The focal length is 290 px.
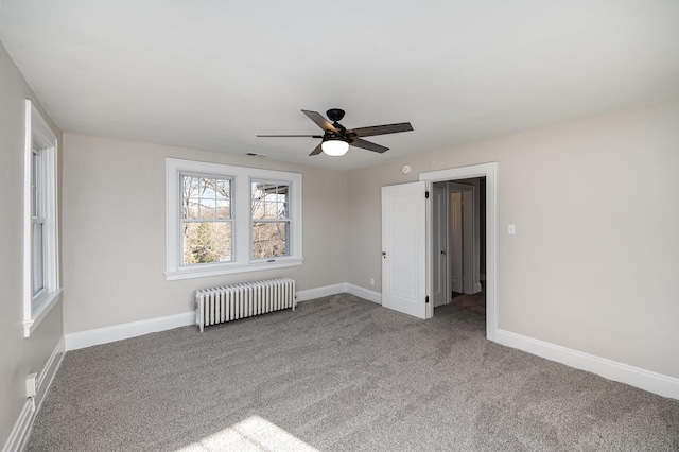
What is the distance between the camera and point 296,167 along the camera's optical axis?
5.06 m

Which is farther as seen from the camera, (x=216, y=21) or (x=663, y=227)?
(x=663, y=227)

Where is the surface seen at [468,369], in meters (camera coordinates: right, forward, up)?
(1.25, 2.85, -1.39)

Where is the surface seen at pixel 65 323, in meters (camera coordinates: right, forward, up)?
(-3.06, 3.29, -1.08)

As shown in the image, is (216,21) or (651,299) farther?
(651,299)

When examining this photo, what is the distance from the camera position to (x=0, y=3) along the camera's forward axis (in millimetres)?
1380

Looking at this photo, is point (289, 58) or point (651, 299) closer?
point (289, 58)

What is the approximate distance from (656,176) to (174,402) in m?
4.39

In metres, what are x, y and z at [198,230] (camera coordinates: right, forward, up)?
(-2.02, 4.22, -0.07)

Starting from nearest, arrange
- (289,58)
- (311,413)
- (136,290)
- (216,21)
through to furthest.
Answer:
(216,21) → (289,58) → (311,413) → (136,290)

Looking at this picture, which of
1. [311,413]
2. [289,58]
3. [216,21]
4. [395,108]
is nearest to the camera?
[216,21]

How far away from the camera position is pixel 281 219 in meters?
5.02

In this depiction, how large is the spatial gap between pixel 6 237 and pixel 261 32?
6.32ft

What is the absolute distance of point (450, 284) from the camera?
5.27 m

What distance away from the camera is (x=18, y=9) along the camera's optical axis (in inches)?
55.4

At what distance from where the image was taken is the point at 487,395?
242 centimetres

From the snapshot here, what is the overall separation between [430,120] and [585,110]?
1352 millimetres

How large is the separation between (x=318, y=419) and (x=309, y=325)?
191 cm

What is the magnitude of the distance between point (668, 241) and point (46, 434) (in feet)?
16.1

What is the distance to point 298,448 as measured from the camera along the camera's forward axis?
188cm

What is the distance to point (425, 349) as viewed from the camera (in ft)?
10.8

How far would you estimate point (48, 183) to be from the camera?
286 cm

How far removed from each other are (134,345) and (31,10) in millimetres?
3259
